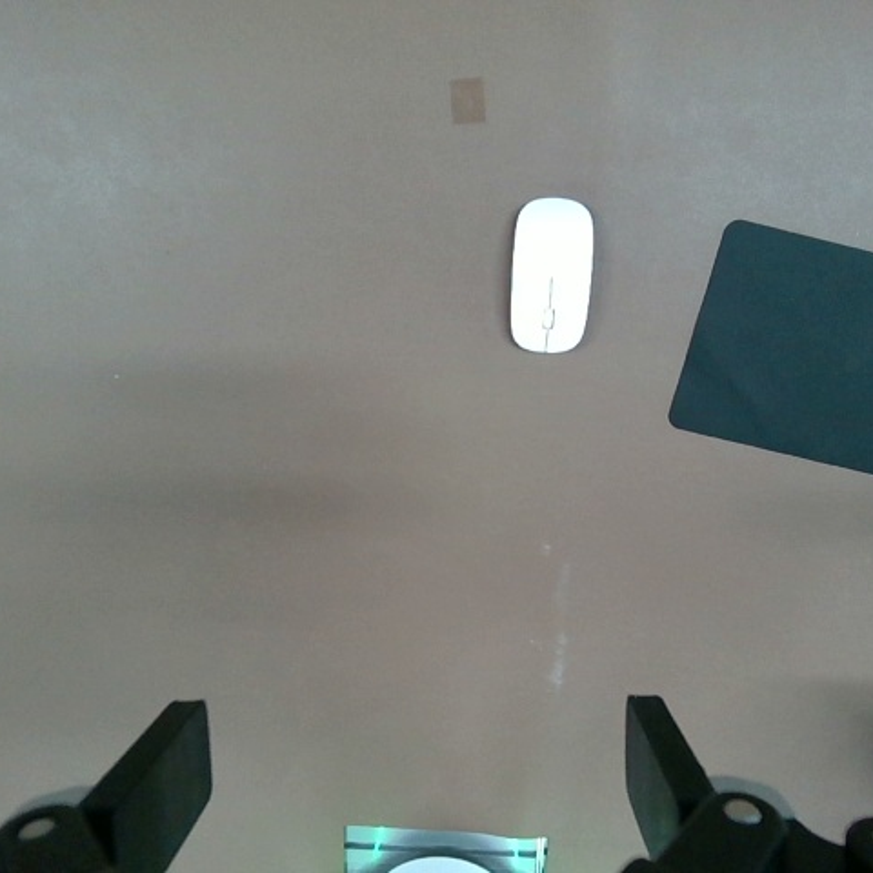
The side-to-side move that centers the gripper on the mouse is 75 mm to the right.
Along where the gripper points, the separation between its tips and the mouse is 366 mm.
